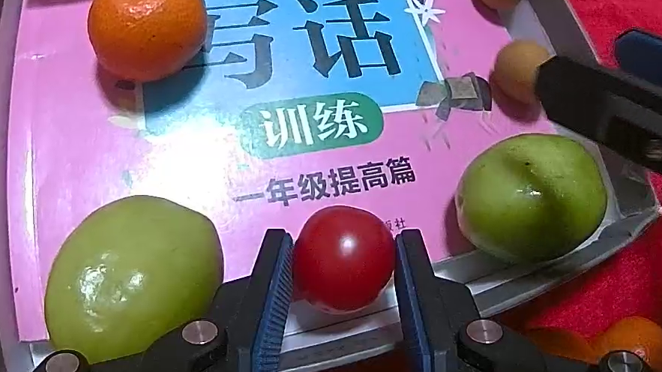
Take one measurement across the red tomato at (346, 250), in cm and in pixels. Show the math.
Actual size ≈ 2.8 cm
Endpoints: (326, 310), (360, 209)
Size in the image = √((360 - 326)² + (310 - 209)²) = 107 px
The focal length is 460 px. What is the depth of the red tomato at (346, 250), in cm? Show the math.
Distance from the camera = focal length × actual size / size in the image = 460 × 2.8 / 107 = 12.0 cm
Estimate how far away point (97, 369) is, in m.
0.068
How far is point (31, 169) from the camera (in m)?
0.120
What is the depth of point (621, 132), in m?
0.092
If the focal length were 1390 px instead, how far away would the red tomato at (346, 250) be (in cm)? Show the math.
Distance from the camera = focal length × actual size / size in the image = 1390 × 2.8 / 107 = 36.4 cm
